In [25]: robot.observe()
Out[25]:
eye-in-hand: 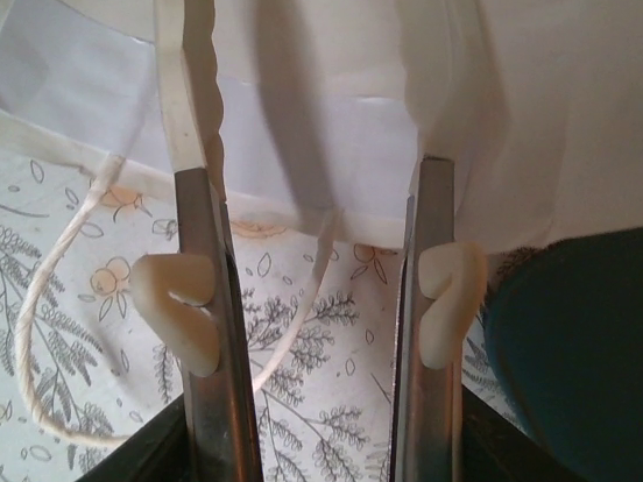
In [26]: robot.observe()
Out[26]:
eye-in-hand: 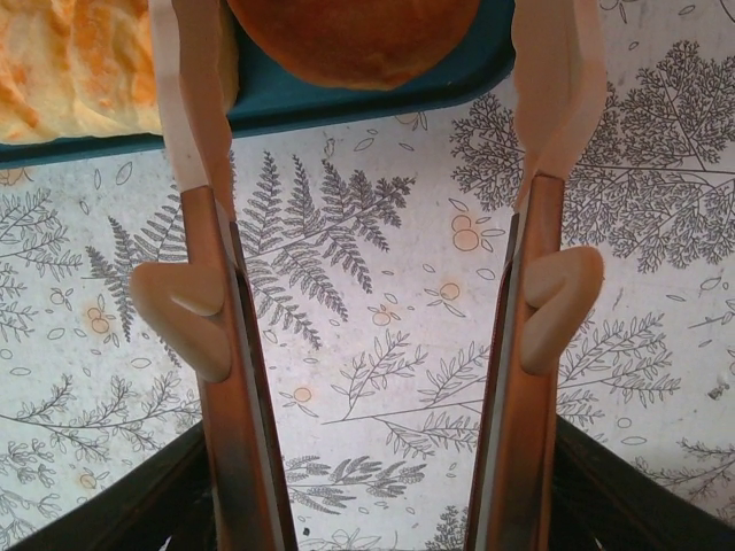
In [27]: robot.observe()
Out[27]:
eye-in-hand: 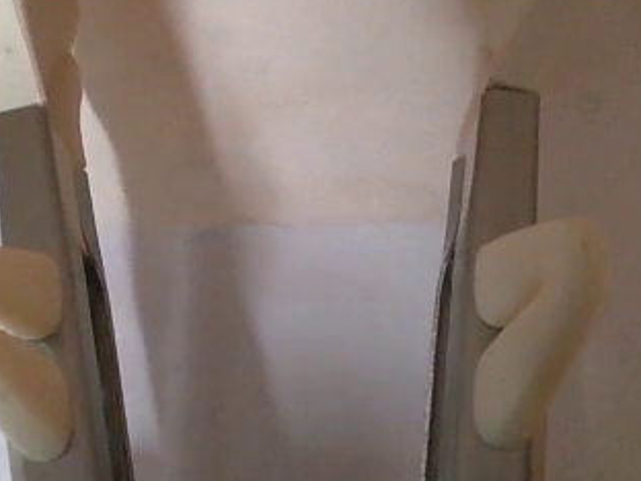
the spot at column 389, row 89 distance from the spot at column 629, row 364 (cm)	9
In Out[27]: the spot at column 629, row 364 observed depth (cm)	20
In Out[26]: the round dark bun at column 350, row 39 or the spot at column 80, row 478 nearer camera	round dark bun at column 350, row 39
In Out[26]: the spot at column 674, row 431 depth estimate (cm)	21
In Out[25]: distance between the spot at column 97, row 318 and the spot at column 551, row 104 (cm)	21
